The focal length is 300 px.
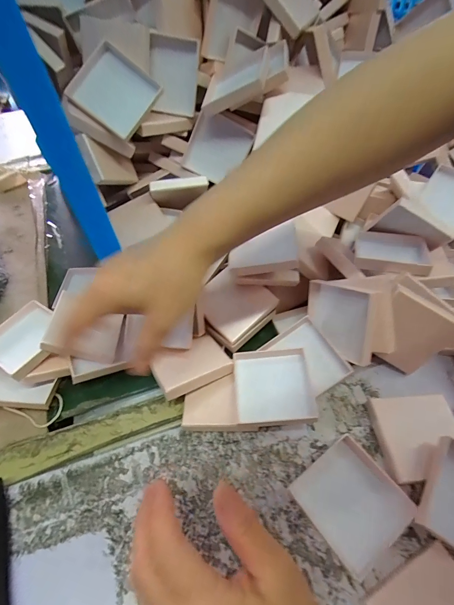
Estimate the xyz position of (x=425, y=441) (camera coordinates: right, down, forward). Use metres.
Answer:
(0.182, 0.127, 0.278)

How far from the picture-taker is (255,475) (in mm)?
279

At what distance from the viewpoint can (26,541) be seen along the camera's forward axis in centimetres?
25.3

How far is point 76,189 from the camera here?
0.845 feet

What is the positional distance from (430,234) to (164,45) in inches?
14.50

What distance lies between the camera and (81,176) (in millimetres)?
254

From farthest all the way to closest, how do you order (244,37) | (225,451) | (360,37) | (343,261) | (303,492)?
(360,37) > (244,37) > (343,261) > (225,451) > (303,492)

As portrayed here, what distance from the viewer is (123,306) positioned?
0.660ft

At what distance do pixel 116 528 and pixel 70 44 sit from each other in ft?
1.635

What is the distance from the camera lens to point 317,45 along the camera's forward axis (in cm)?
35.2

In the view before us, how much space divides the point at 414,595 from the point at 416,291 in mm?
241

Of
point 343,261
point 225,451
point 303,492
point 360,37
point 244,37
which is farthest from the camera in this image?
point 360,37

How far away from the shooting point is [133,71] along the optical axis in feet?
1.108

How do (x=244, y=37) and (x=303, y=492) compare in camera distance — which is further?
(x=244, y=37)

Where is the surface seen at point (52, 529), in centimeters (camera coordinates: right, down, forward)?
(-14.8, 19.2, 25.8)

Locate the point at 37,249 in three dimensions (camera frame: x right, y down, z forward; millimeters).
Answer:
(-311, -87, 499)

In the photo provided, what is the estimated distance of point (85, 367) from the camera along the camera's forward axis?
0.338 meters

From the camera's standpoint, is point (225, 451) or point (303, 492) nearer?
point (303, 492)

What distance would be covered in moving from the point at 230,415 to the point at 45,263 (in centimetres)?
38.4

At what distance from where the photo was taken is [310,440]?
0.972 ft

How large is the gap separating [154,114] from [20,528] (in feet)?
1.459
